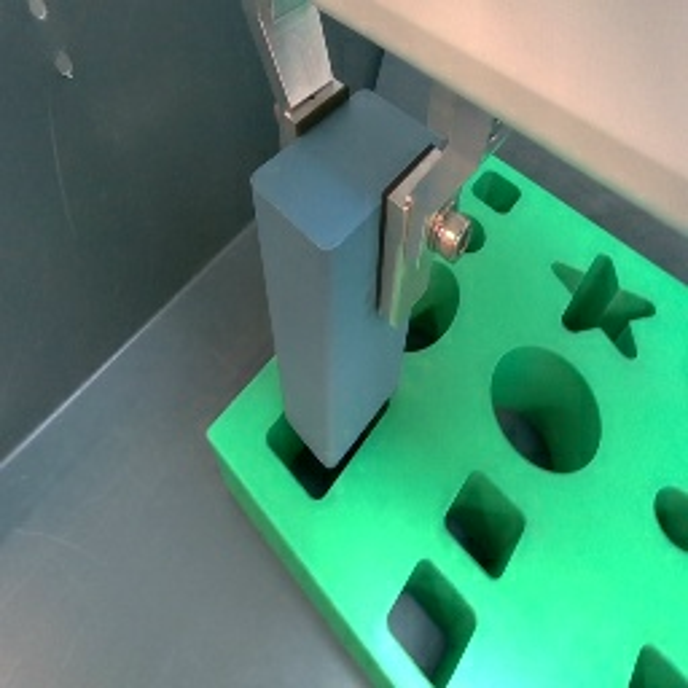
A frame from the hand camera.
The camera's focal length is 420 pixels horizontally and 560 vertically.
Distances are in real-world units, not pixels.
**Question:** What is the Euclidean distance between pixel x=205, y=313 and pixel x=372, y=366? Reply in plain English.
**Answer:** Roughly 6.2 in in a straight line.

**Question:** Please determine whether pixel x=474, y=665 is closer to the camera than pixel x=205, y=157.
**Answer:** yes

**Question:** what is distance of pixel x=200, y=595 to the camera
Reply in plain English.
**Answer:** Its depth is about 8.0 in.

